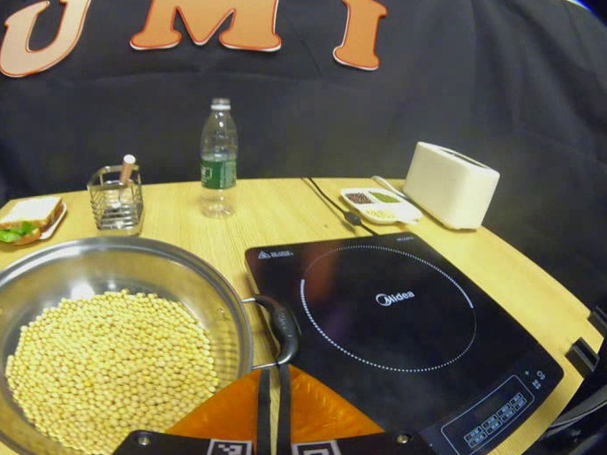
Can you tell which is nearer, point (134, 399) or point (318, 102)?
point (134, 399)

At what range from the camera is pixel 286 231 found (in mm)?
471

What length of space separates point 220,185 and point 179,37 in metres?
0.453

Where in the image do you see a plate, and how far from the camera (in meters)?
(54, 225), 0.359 meters

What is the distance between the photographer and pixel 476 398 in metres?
0.165

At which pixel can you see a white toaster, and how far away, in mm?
(451, 185), 506 mm

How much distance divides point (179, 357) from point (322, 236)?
0.317m

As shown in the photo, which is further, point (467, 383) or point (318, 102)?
point (318, 102)

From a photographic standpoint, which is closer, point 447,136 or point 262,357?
point 262,357

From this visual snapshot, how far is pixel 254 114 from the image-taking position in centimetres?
66.8

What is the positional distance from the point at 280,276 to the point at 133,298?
0.530 feet

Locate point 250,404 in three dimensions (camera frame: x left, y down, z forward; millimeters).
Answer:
(20, 83, 94)

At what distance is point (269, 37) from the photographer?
0.552m

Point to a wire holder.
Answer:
[117, 198]

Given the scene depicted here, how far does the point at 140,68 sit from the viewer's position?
48.2 centimetres

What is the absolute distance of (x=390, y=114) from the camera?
0.715 meters

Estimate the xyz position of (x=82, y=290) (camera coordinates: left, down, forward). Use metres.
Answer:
(0.241, 0.078, 0.234)

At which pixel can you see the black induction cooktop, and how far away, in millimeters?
(396, 328), 236 millimeters

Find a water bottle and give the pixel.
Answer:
(218, 160)

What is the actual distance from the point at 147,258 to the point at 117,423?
19.2cm

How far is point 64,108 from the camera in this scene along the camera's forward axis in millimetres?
445

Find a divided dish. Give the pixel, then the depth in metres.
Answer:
(378,204), 0.559 metres

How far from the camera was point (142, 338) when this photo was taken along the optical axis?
21.2 centimetres
